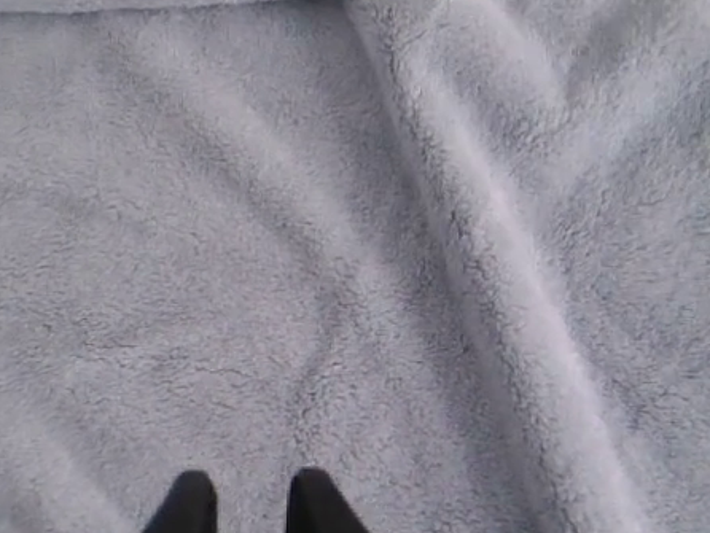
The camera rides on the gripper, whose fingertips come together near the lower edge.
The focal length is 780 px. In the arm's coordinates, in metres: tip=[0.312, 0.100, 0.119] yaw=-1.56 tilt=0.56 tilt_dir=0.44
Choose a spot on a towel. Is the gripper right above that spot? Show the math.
Towel: at (411, 233)
Going straight down, the gripper lands at: (347, 483)
Offset right in the image ≈ 0.019 m
Offset up in the image ≈ 0.076 m
Image right, in the arm's axes = (cos(yaw), sin(yaw)) = (cos(-1.56), sin(-1.56)) = (0.011, -1.000)
Image up, in the arm's axes = (-sin(yaw), cos(yaw)) = (1.000, 0.011)
Move = offset right × image right + offset up × image up = 0.019 × (0.011, -1.000) + 0.076 × (1.000, 0.011) = (0.076, -0.018) m
New position = tip + move = (0.312, 0.100) + (0.076, -0.018) = (0.388, 0.082) m
Length of the move = √(0.076² + (-0.018)²) = 0.078 m
Lined up (within 0.02 m)? 0.078 ≥ 0.02, so no
